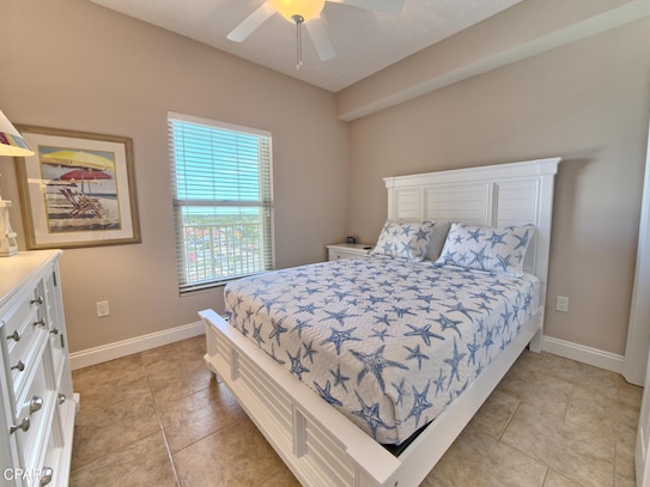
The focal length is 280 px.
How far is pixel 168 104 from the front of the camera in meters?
2.56

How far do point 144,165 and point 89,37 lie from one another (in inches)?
37.7

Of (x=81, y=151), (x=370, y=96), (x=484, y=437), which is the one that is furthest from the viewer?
(x=370, y=96)

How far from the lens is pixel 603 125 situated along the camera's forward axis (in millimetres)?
1963

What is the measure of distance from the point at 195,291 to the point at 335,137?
256 centimetres

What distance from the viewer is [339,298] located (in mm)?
1615

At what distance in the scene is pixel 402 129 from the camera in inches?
129

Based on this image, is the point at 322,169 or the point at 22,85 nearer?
the point at 22,85

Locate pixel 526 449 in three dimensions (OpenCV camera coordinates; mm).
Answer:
(1047, 1066, 1408)

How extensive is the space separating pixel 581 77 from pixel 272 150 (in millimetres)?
2792

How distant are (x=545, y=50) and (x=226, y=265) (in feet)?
11.3

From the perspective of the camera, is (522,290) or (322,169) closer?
(522,290)

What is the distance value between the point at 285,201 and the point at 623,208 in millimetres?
2998

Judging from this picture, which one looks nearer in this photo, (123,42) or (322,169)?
(123,42)

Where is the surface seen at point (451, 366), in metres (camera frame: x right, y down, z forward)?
(0.54, 0.52, 1.17)

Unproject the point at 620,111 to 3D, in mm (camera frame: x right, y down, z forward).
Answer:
(2109, -936, 1888)

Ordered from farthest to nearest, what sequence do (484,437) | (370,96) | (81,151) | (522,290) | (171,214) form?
1. (370,96)
2. (171,214)
3. (81,151)
4. (522,290)
5. (484,437)

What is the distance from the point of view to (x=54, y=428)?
1.29 m

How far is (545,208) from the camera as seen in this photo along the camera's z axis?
7.20 feet

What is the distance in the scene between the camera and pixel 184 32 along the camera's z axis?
2.53 m

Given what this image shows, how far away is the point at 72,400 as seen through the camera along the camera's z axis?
1717mm

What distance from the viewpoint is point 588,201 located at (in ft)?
6.78

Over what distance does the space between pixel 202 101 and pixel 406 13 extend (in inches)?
76.3
